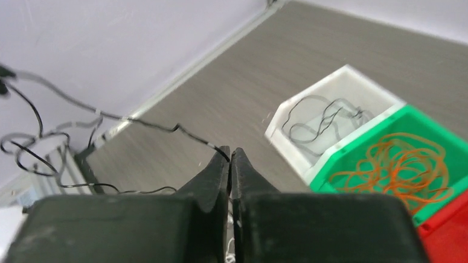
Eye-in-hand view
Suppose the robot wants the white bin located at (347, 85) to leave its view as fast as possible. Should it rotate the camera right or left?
Left
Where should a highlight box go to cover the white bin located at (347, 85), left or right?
Right
